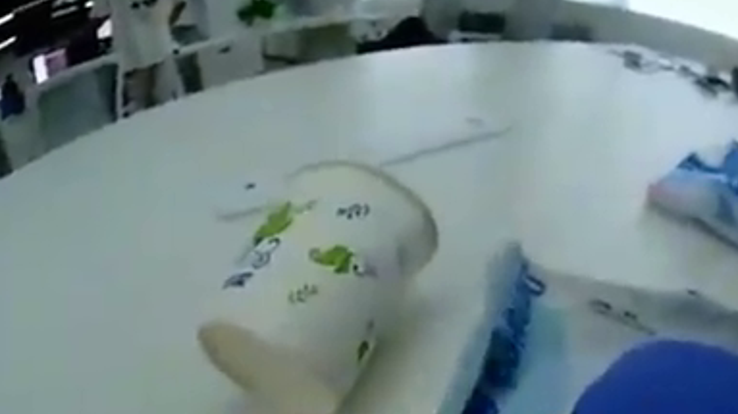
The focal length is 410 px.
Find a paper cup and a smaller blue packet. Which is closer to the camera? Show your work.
Paper cup: at (313, 291), depth ≈ 11.8 cm
Smaller blue packet: at (715, 189), depth ≈ 21.4 cm
Compare the depths: 11.8 < 21.4
Closer to the camera: paper cup
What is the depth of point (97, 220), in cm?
27.5
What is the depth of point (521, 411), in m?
0.130
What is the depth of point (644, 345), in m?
0.145
